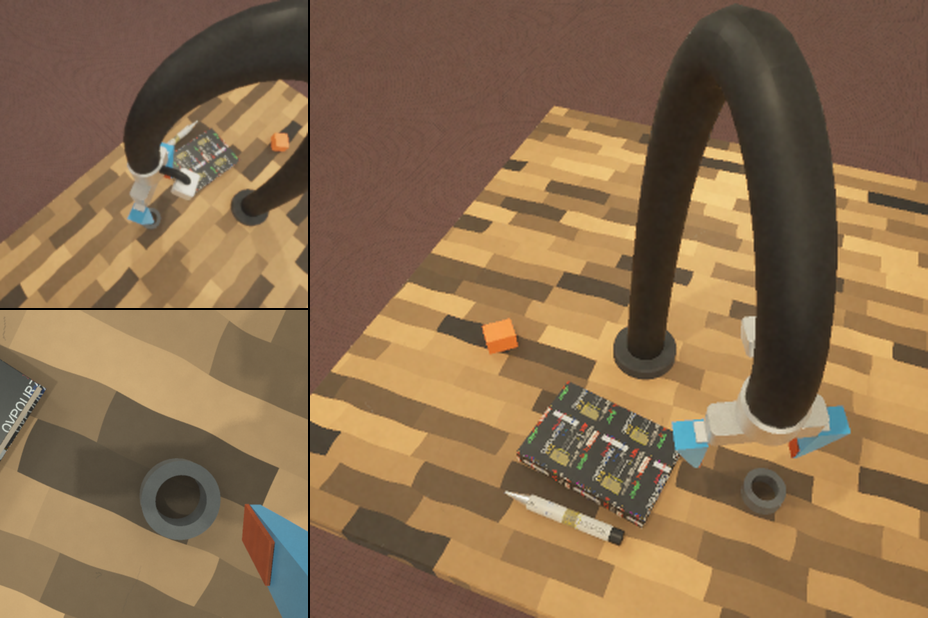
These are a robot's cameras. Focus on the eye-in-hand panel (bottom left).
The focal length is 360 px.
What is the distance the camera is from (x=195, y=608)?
252mm

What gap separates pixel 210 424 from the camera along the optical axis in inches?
9.48

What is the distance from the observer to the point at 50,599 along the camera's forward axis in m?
0.242

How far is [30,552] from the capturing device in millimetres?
238

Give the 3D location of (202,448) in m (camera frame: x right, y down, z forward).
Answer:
(0.032, -0.010, 0.242)

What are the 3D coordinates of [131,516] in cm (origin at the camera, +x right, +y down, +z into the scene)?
(-1.5, 3.5, 24.2)

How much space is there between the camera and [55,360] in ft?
0.748

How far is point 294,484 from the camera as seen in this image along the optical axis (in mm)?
250

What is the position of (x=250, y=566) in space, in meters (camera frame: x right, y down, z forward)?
(0.067, 0.071, 0.253)

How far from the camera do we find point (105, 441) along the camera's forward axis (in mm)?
236

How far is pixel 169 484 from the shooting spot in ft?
0.794

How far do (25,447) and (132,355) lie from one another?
9.0cm

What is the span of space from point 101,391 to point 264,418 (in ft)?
0.359

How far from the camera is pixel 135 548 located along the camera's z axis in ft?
0.801

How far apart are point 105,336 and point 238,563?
0.175 meters
